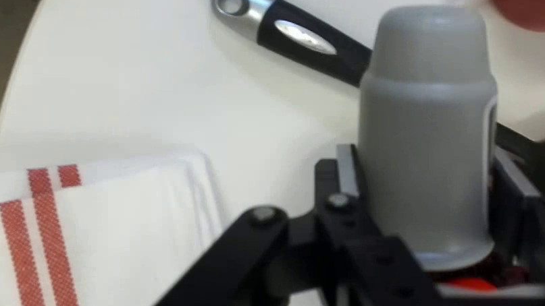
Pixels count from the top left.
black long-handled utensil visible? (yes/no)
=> yes
